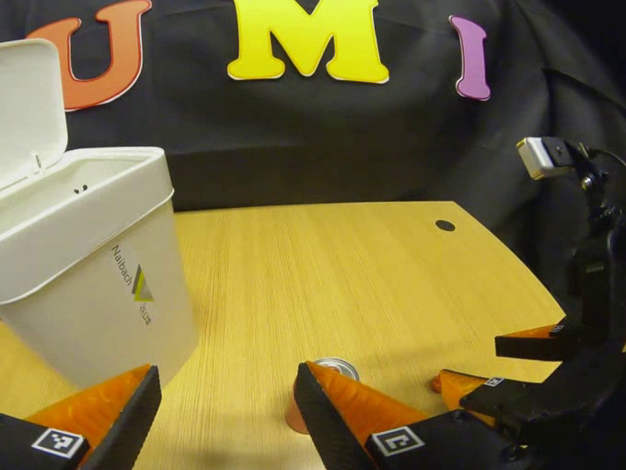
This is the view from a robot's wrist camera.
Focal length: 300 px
Quick one: depth of the garbage bin at 79,279? A rough figure will do.
Around 6 inches.
Which one is deeper in the image, the desk at 365,279 or the spot at 429,163?
The spot at 429,163.
From this vantage point, how far off is the spot at 45,169? A rough figure will do.
Around 9 inches.
please estimate depth for the spot at 199,143
A rough figure will do.
Around 21 inches.
Camera distance of the spot at 411,148? A rough figure will do.
Around 27 inches.
